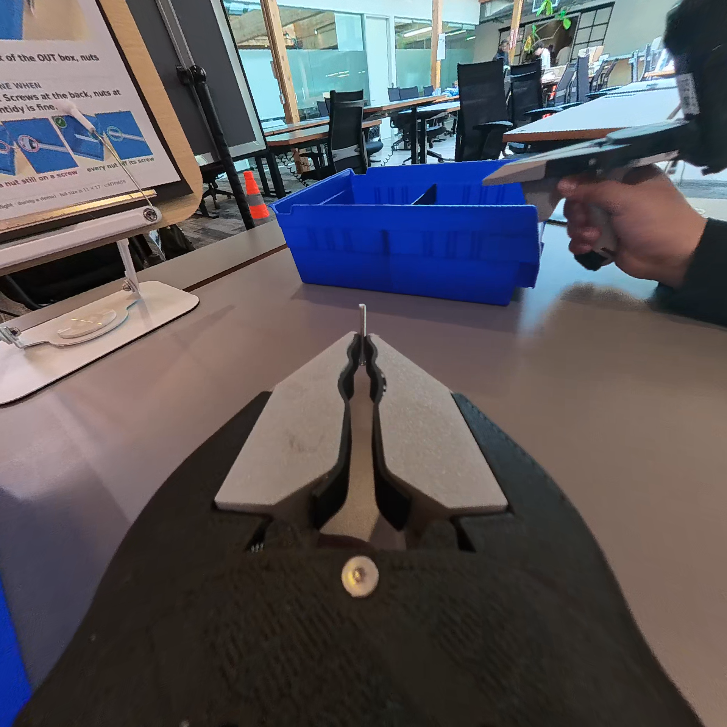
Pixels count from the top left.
Of the two, the grey table @ column 511, row 393 and pixel column 258, row 202, which one is farther back? Answer in a sentence.
Given the grey table @ column 511, row 393 and pixel column 258, row 202, the farther one from the lens is pixel column 258, row 202.
What depth would a depth sensor at the camera report for the white stand @ column 90, row 315 (centimeters)? Answer in a sentence.
Relative to the camera, the white stand @ column 90, row 315 sits at a depth of 38.9 cm.
distance from camera to pixel column 473, row 272 (centimeters)? Answer in a sentence.
Relative to the camera, pixel column 473, row 272 sits at a depth of 31.2 cm.
What's the distance from my viewpoint to pixel column 592, row 63 (centimeters)? Answer in a sentence.
The camera sees pixel column 592, row 63 at a depth of 486.5 cm.
Work out how far pixel column 315, row 213 is from the camera's viewpoint. In centimeters, please. Tell me briefly.
The depth of pixel column 315, row 213 is 33.5 cm.
